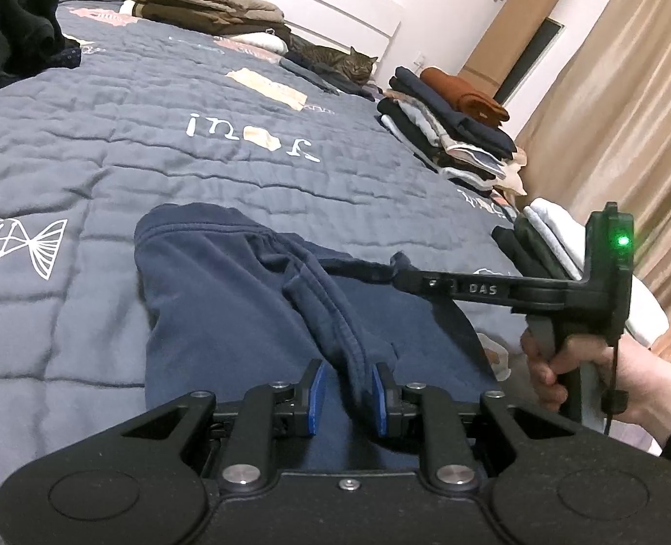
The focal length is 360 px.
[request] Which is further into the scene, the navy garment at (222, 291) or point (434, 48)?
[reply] Point (434, 48)
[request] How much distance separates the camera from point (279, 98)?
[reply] About 0.735 meters
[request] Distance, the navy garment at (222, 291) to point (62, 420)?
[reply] About 0.103 meters
